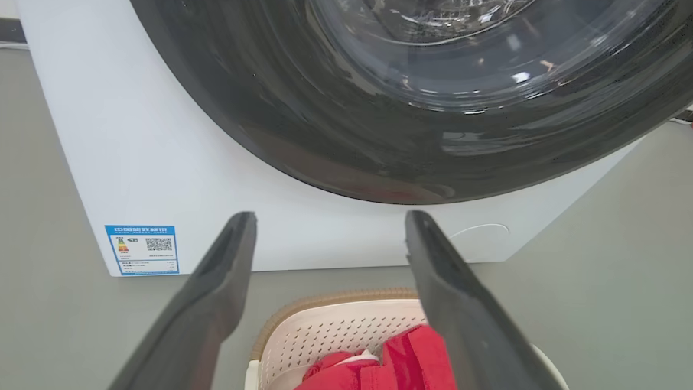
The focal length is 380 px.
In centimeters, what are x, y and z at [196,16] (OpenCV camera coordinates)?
(-8.5, -10.1, 19.9)

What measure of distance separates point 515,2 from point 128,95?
0.319m

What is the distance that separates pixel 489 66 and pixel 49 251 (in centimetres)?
57.4

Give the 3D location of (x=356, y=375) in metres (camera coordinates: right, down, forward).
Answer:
(0.009, 0.190, 0.403)

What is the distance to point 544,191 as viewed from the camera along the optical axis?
49.6 centimetres

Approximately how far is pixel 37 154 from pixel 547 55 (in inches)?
28.17

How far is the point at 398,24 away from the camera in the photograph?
29.0cm

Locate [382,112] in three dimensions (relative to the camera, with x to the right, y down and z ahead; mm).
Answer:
(29, -70, 308)

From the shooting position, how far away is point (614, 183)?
0.869 metres

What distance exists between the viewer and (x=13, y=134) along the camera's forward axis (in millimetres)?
571

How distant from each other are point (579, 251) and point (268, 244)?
23.84 inches

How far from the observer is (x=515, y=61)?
0.329 m

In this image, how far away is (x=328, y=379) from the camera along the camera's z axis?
15.26 inches

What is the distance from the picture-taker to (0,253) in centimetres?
45.5

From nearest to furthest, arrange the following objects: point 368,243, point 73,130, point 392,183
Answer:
point 73,130 → point 392,183 → point 368,243

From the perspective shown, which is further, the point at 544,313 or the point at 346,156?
the point at 544,313

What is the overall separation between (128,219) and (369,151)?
0.804 feet

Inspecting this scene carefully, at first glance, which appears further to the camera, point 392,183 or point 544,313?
point 544,313

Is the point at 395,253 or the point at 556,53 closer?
the point at 556,53

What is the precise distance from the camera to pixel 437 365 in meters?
0.400

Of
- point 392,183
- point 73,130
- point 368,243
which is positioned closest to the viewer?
point 73,130

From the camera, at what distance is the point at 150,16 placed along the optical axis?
0.191 m

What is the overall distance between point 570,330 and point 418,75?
52.0 centimetres
